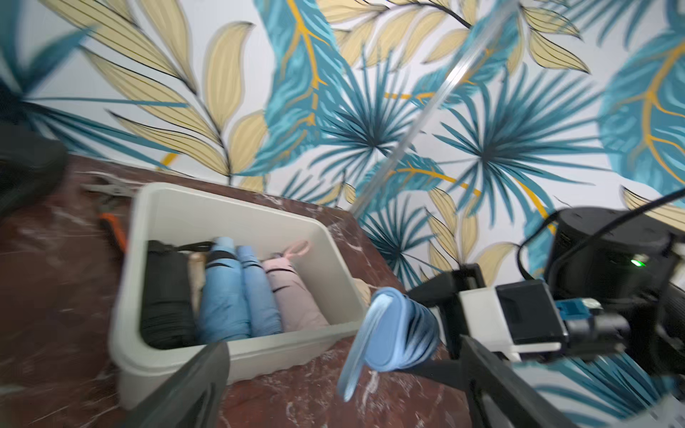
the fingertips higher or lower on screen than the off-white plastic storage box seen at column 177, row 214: lower
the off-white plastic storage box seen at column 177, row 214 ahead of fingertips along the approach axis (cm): 22.8
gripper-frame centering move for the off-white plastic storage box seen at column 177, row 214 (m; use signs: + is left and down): [0.224, 0.061]
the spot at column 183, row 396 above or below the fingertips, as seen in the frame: below
